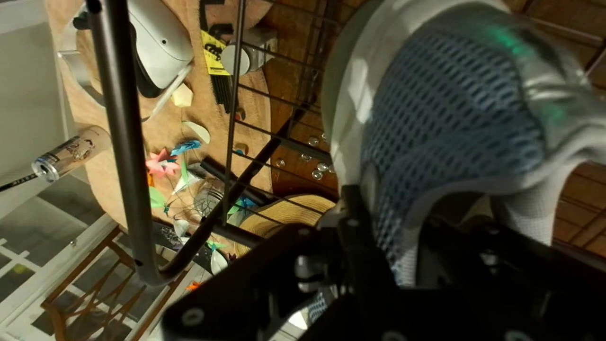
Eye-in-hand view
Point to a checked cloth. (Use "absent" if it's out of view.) absent
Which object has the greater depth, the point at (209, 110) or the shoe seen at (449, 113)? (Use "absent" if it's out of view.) The point at (209, 110)
